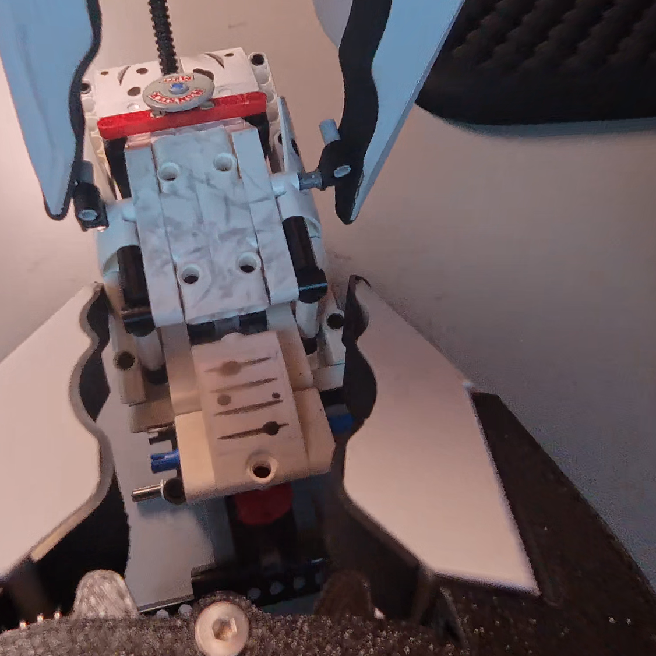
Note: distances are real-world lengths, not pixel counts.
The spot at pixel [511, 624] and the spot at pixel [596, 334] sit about 20.2 cm from each other.
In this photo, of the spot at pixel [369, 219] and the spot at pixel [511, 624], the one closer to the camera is the spot at pixel [511, 624].
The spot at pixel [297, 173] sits 14.0 cm from the camera.
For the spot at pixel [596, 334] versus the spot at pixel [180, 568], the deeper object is the spot at pixel [596, 334].
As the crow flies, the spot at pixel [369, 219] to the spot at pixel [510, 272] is 7.0 cm.
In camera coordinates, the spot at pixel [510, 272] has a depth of 24.3 cm.
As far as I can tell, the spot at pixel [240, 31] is 27.4 cm from the camera.
